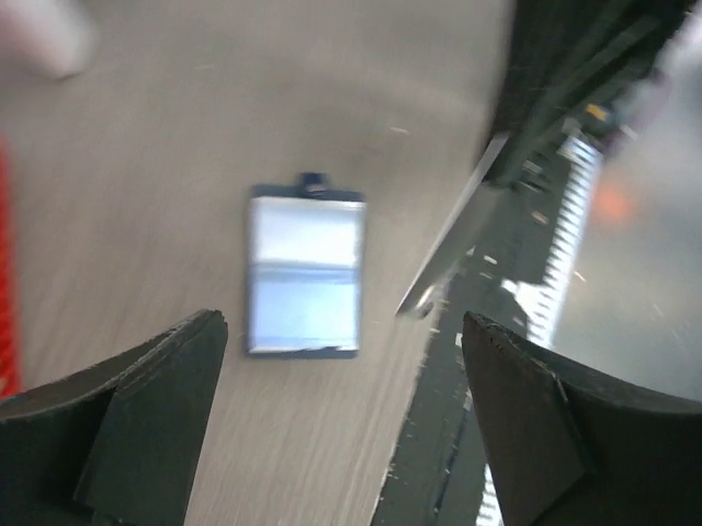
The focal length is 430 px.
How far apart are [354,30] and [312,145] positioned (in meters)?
0.129

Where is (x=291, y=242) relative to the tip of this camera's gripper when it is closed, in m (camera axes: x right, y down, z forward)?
(-0.051, -0.039, 0.238)

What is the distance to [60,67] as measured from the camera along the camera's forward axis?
353 mm

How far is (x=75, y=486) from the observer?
6.7 cm

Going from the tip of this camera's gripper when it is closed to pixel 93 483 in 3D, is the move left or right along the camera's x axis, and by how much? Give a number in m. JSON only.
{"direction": "left", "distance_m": 0.040}

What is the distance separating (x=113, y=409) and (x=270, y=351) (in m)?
0.314

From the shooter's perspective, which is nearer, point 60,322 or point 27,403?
point 27,403

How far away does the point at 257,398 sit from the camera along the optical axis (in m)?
0.386

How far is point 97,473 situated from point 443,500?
413 mm

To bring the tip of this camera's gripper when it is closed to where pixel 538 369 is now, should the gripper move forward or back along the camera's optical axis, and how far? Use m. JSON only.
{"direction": "back", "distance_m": 0.059}

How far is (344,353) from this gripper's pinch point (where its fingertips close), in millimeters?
263

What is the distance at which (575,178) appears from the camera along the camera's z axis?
470 mm

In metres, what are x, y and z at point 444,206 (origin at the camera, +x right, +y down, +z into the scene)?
(0.094, -0.060, 0.437)

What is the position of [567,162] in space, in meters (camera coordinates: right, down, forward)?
(0.236, -0.113, 0.469)

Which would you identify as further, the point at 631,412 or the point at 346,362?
the point at 346,362

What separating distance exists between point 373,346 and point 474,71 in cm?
30.7

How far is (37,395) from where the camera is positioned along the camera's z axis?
0.249 feet

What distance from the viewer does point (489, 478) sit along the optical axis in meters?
0.425

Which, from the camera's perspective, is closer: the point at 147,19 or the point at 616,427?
the point at 616,427

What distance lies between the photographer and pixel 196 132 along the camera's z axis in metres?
0.391

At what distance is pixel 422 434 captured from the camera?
0.416 m

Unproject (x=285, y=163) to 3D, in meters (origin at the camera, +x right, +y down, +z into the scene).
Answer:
(-0.063, -0.096, 0.406)

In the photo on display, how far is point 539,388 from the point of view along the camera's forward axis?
9.0 centimetres

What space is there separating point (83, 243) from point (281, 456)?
0.254 meters

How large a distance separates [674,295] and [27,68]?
2.258ft

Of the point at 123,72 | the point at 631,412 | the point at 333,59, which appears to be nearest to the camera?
the point at 631,412

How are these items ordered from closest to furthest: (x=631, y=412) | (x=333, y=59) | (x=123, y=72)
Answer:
(x=631, y=412) → (x=123, y=72) → (x=333, y=59)
